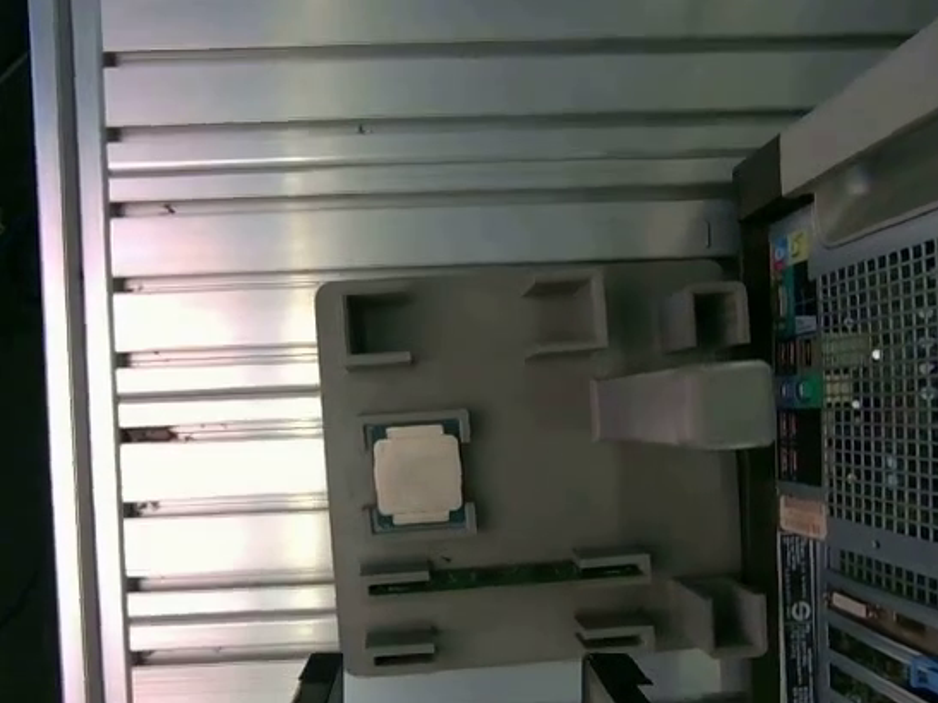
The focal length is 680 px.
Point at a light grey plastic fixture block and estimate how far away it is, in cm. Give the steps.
Location: (709, 405)
Edge pixels: (680, 367), (686, 445)
Span in pixels = √((686 - 680)² + (445 - 367)²) = 78 px
True span ≈ 2.7 cm
Distance = focal length × true span / span in pixels = 680 × 2.7 / 78 = 23.5 cm
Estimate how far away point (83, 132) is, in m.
0.36
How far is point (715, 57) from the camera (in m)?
0.36
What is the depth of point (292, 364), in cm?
36.0
